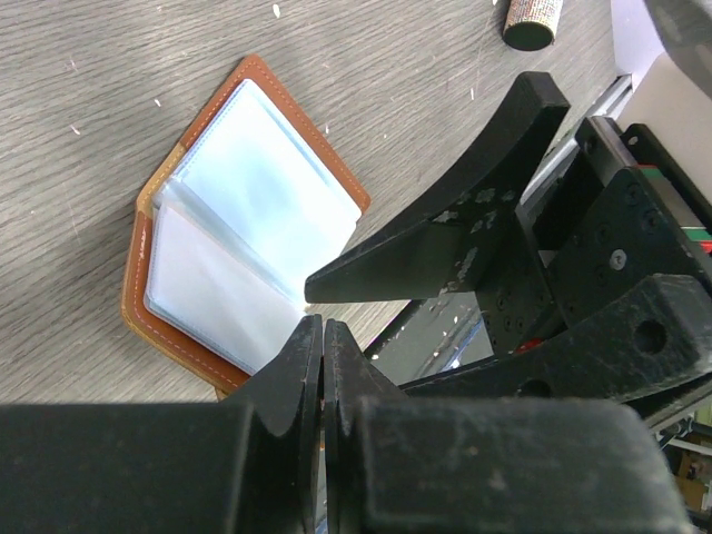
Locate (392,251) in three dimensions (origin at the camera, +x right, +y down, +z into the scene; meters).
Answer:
(0.014, -0.006, 0.188)

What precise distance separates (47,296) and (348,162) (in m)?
0.167

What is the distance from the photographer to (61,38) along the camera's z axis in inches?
6.34

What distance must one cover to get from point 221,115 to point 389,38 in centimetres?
13.8

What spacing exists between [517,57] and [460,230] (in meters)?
0.302

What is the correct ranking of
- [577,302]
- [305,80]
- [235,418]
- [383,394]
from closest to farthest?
[235,418] < [383,394] < [577,302] < [305,80]

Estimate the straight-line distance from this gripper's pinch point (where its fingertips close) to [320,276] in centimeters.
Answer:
4.7

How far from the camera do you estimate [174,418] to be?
32 millimetres

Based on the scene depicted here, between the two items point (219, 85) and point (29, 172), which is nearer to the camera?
point (29, 172)

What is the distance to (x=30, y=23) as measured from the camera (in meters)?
0.154

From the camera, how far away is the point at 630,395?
0.362ft

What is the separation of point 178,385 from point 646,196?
0.605 feet

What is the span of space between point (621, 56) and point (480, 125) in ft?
1.286

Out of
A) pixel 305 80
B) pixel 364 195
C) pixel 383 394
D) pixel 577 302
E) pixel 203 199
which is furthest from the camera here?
pixel 364 195

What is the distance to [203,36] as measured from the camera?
0.659ft

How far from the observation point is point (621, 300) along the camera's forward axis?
0.371ft

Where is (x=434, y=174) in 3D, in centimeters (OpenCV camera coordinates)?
(5.4, -6.4, 33.7)

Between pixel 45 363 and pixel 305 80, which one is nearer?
pixel 45 363

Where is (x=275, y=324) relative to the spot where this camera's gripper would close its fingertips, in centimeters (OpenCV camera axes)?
(-2.1, 0.4, 4.4)

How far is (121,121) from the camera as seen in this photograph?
0.179 meters

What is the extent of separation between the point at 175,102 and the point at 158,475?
193mm

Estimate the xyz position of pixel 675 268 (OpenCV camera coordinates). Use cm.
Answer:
(7.6, 0.0, 11.8)

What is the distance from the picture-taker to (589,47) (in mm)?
545

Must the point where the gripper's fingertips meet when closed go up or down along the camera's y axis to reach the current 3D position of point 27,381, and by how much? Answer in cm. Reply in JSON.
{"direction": "down", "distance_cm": 2.1}

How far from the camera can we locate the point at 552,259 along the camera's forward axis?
0.172 meters

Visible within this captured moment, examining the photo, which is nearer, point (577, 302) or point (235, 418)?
point (235, 418)

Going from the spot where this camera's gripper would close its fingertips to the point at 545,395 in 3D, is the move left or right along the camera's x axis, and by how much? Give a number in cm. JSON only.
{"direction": "right", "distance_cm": 6.2}
